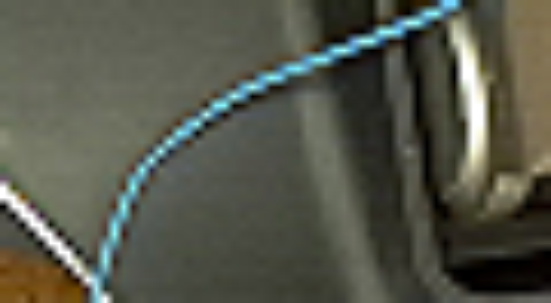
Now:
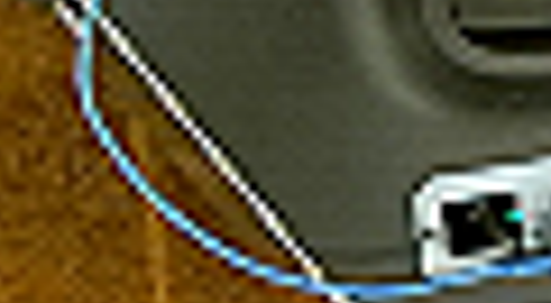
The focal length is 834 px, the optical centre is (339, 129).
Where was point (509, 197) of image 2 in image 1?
out of view
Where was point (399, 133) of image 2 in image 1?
out of view
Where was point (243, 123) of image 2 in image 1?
out of view
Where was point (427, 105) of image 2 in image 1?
out of view
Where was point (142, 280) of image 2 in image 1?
out of view
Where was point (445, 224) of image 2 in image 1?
out of view
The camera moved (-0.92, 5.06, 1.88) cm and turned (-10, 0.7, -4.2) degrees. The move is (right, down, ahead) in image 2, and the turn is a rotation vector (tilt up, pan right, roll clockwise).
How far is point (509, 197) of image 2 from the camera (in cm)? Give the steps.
In image 1: out of view, so can't triangulate
Depth by eye ≈ 41.8 cm
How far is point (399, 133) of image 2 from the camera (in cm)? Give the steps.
In image 1: out of view, so can't triangulate
Depth by eye ≈ 40.1 cm
